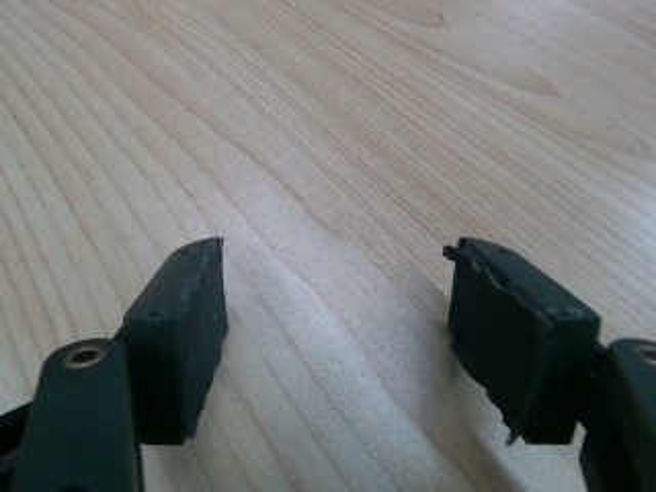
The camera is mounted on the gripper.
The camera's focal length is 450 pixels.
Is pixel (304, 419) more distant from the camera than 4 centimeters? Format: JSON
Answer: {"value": true}
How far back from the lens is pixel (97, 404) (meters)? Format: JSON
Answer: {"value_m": 0.05}
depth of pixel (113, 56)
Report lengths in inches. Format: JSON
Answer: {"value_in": 6}
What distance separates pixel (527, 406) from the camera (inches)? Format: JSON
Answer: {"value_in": 3}
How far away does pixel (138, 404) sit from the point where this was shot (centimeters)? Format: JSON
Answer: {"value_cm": 7}
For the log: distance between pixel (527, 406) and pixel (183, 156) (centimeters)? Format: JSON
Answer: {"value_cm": 11}
